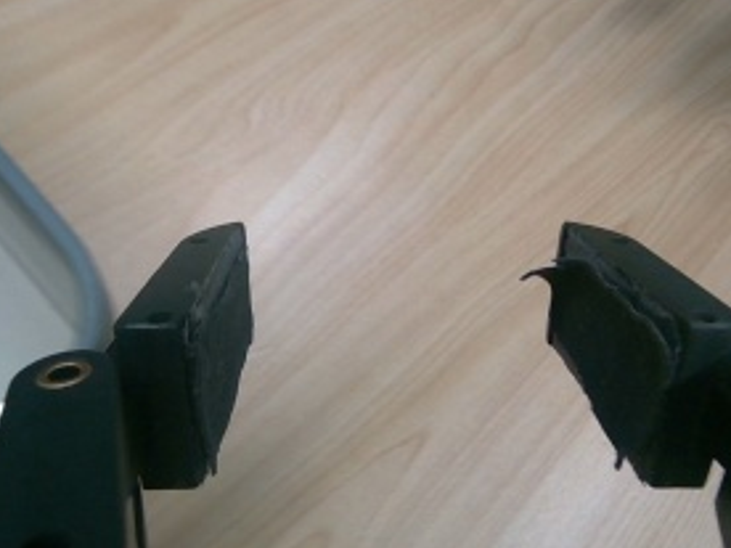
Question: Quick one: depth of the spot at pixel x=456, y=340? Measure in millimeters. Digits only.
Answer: 231

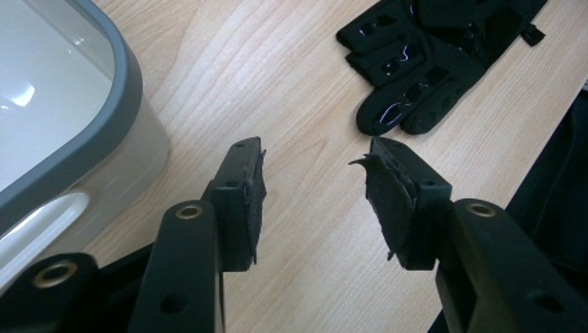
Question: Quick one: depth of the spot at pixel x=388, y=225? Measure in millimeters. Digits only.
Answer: 96

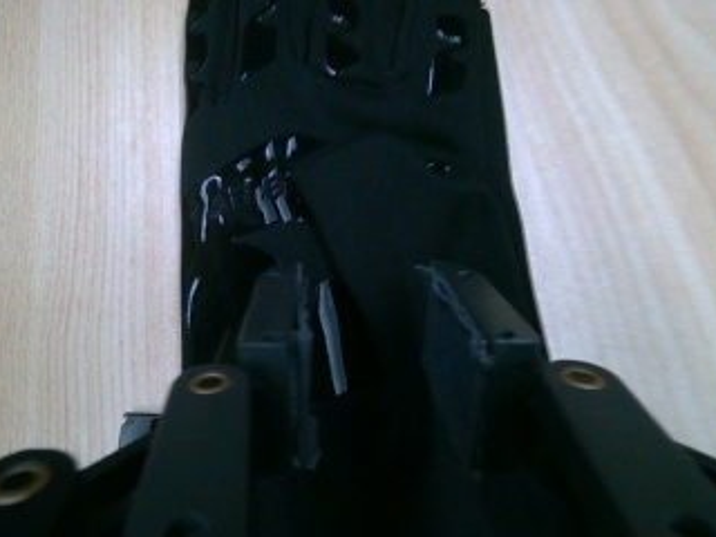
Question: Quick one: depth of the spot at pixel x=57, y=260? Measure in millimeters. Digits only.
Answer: 136

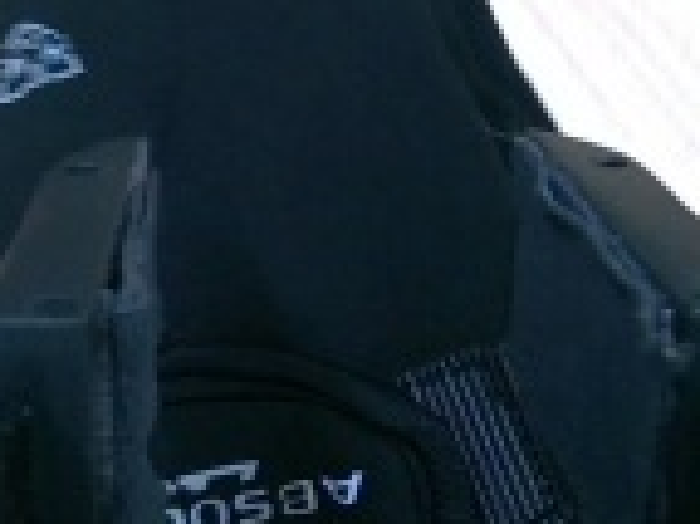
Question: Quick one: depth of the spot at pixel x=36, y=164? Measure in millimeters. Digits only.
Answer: 172

